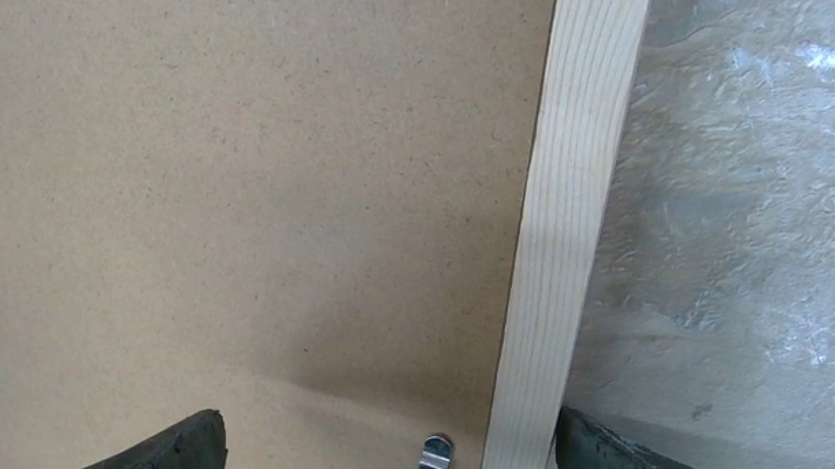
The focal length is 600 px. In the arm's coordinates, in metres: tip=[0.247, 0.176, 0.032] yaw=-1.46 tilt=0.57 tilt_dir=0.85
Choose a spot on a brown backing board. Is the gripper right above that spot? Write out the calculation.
Brown backing board: at (164, 190)
Spot straight below the gripper: (410, 399)
Error right in the image ≈ -0.074 m
Error up in the image ≈ 0.050 m
Image right, in the arm's axes = (cos(yaw), sin(yaw)) = (cos(-1.46), sin(-1.46)) = (0.111, -0.994)
Image up, in the arm's axes = (-sin(yaw), cos(yaw)) = (0.994, 0.111)
Move = error right × image right + error up × image up = -0.074 × (0.111, -0.994) + 0.050 × (0.994, 0.111) = (0.041, 0.079) m
New position = tip + move = (0.247, 0.176) + (0.041, 0.079) = (0.288, 0.255) m
Length of the move = √(0.041² + 0.079²) = 0.089 m
Lined up (within 0.02 m)? 0.089 ≥ 0.02, so no
